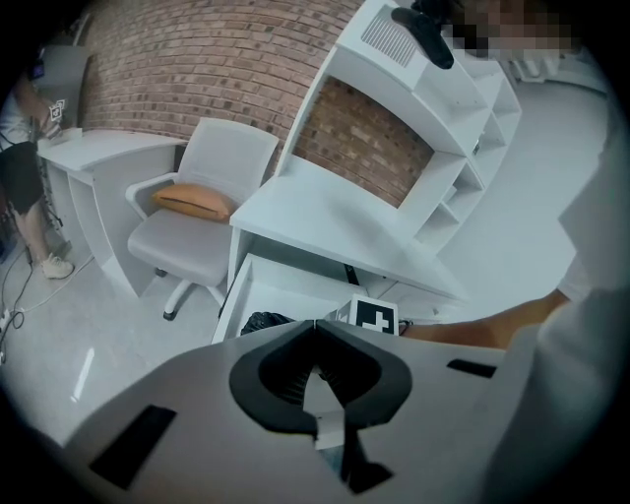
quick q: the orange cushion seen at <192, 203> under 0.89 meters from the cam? yes
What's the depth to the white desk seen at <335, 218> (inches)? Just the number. 15.8
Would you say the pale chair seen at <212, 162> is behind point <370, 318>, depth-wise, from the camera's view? yes
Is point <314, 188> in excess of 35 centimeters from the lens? yes
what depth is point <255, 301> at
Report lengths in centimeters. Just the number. 33.1
